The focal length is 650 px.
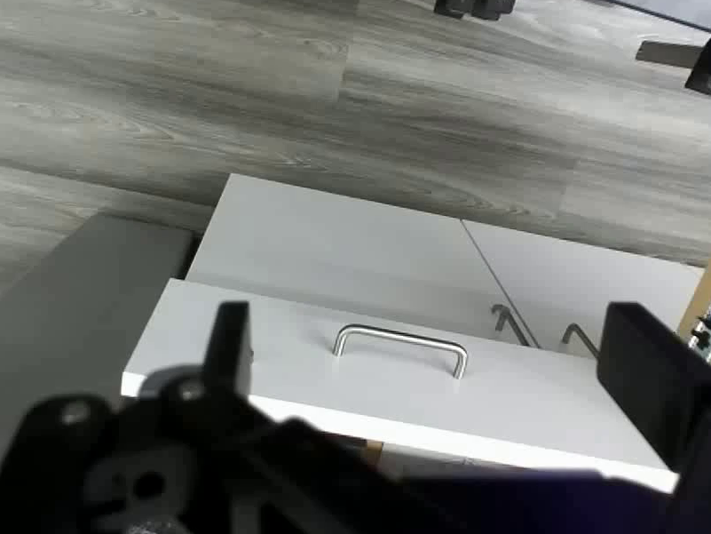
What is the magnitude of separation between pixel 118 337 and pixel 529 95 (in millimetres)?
851

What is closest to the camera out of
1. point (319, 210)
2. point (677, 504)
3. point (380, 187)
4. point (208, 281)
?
point (677, 504)

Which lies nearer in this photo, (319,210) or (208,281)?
(208,281)

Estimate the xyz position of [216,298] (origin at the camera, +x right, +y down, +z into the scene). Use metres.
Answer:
(-0.125, 0.028, 0.574)

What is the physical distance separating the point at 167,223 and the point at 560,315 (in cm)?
78.3

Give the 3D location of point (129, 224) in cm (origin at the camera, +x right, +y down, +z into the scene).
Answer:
(-45.9, -8.6, 128.6)

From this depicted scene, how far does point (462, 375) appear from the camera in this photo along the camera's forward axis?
567 mm

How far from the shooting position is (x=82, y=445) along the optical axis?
0.317 ft

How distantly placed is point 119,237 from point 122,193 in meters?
0.106

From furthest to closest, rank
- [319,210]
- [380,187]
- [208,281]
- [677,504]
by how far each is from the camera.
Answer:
[380,187] > [319,210] > [208,281] > [677,504]

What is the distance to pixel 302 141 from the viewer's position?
4.091 feet

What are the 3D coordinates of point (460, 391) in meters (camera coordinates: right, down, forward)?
(0.085, 0.102, 0.545)

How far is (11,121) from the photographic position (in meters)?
1.213

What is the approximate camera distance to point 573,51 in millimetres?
1218

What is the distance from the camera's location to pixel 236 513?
96 mm

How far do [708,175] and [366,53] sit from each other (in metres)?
0.709

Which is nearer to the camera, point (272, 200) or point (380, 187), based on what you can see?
point (272, 200)

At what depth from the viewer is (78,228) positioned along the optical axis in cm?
121.9

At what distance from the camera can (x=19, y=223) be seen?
129.5 cm

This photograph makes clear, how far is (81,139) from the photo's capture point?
4.036 ft

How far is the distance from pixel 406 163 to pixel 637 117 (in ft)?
1.442

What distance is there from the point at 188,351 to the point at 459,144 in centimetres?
89.0

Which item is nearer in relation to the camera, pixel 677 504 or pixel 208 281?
pixel 677 504
